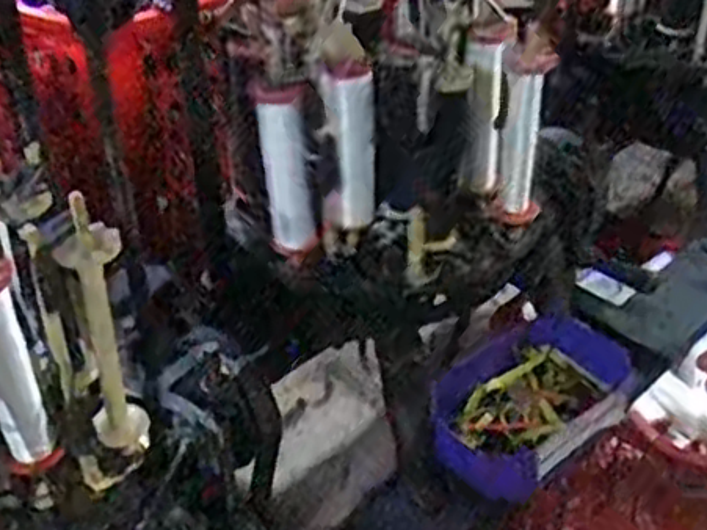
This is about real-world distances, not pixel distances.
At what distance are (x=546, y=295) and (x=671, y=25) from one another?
373 mm

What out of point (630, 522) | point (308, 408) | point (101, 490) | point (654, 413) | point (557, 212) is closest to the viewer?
point (101, 490)

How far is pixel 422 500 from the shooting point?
4.945 feet

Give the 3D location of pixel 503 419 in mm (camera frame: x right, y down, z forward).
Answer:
(143, 147, 936)

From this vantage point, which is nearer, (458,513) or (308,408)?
(458,513)

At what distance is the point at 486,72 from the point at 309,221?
0.194m

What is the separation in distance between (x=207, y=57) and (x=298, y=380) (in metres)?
1.094

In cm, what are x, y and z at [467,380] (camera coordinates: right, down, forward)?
(10.8, 10.9, 93.3)

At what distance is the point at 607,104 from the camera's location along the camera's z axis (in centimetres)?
124.3

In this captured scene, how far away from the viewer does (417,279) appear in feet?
2.732

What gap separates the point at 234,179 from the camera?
2.882 feet

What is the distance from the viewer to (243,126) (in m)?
0.850

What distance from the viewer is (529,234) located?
878 millimetres

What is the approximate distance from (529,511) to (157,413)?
0.862 meters

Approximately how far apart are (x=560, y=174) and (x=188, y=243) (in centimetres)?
38.1

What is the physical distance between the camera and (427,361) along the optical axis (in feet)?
2.924

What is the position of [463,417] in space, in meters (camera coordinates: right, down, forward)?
(0.102, 0.142, 0.913)

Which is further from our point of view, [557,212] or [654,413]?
[654,413]

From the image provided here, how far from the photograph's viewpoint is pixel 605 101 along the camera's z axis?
1.240 m

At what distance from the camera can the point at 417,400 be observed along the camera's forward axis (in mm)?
907

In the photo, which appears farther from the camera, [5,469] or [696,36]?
[696,36]

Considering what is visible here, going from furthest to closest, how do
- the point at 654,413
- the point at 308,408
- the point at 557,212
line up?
1. the point at 308,408
2. the point at 654,413
3. the point at 557,212

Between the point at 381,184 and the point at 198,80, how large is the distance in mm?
180
